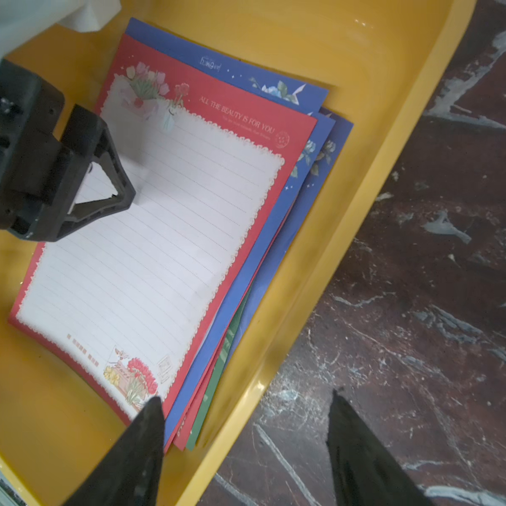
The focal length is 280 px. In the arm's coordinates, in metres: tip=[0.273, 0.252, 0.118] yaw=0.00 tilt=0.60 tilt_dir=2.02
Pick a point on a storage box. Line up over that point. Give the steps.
Storage box: pixel (373, 49)
Where the gripper would land: (268, 374)
Offset right in the picture ~ 0.055 m
Offset up in the picture ~ 0.171 m
Picture right, in the arm's axes = (cos(yaw), sin(yaw)) = (cos(0.00), sin(0.00)) = (1.000, 0.000)
Picture up, in the arm's axes = (-sin(yaw), cos(yaw)) = (0.000, 1.000)
Move = offset right * picture right + offset up * picture up = 0.055 * (1.000, 0.000) + 0.171 * (0.000, 1.000) = (0.055, 0.171) m
Goal = tip + move = (0.273, 0.252) + (0.055, 0.171) = (0.328, 0.423) m
Distance to move = sqrt(0.055**2 + 0.171**2) = 0.180 m
Already lined up (within 0.02 m)? 0.180 >= 0.02, so no
